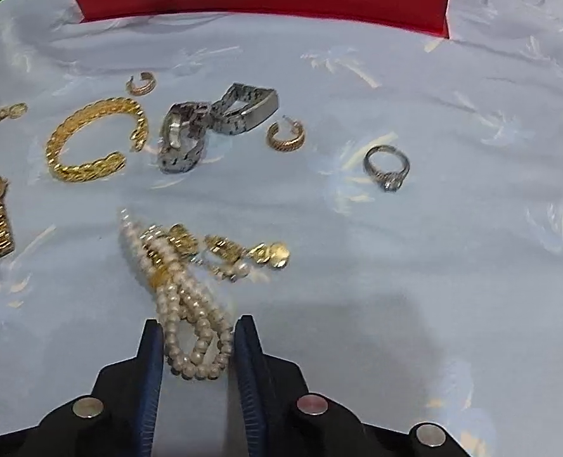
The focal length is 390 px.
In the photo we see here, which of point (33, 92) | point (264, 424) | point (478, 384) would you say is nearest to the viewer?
point (264, 424)

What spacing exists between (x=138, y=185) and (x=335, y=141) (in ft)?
0.305

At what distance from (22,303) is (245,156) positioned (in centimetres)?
11.8

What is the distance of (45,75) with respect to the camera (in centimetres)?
24.6

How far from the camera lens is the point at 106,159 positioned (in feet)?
0.578

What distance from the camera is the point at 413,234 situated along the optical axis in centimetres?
14.9

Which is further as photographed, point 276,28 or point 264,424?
point 276,28

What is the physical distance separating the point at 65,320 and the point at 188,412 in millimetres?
61

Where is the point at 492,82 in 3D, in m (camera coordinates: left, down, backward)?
(-0.137, -0.089, -0.210)

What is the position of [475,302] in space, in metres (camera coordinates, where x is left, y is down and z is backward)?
(-0.073, 0.026, -0.131)

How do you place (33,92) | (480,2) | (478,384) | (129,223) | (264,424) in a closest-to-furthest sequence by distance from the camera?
1. (264,424)
2. (478,384)
3. (129,223)
4. (33,92)
5. (480,2)

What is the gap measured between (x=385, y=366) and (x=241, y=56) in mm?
196

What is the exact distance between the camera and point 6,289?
0.455ft

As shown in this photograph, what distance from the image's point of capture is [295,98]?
0.200 m

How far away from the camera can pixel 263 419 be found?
0.242 ft

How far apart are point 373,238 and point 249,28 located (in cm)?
18.4

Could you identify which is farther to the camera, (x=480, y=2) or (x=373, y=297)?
(x=480, y=2)

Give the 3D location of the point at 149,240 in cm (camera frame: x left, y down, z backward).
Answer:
(5.0, 0.5, -14.6)

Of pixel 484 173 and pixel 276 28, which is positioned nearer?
pixel 484 173

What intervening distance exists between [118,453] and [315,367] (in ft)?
0.239

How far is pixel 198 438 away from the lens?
107 millimetres

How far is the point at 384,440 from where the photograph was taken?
0.071 metres

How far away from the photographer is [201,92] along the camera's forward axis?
0.208 meters
